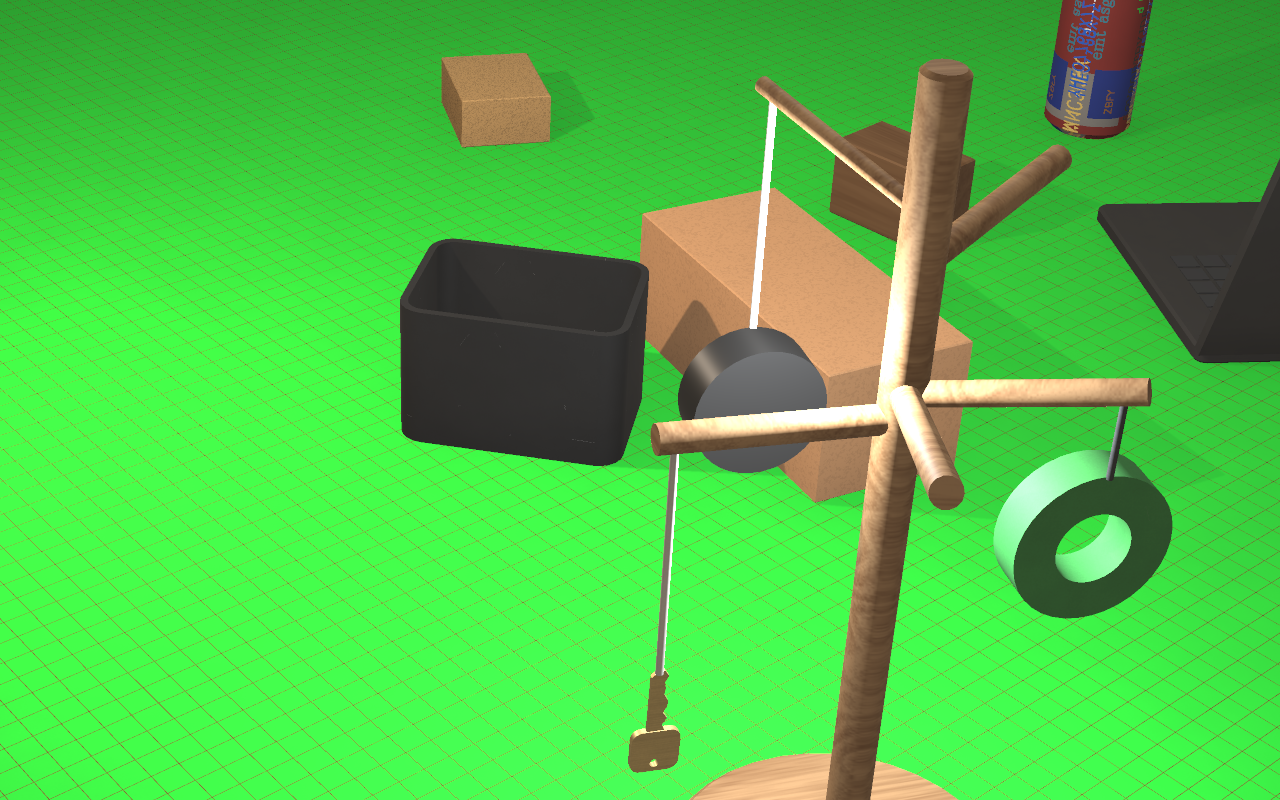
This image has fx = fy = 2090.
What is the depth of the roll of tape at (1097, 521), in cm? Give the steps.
Physical span ≈ 6.5 cm
Endpoints: (1012, 582), (1152, 484)
Apparent span = √((1152 − 1012)² + (582 − 484)²) = 171 px
Depth = focal length × physical span ÷ apparent span = 2090 × 6.5 ÷ 171 = 79.4 cm
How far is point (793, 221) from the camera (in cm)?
132.5
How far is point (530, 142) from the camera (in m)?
1.609
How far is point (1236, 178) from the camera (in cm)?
162.0
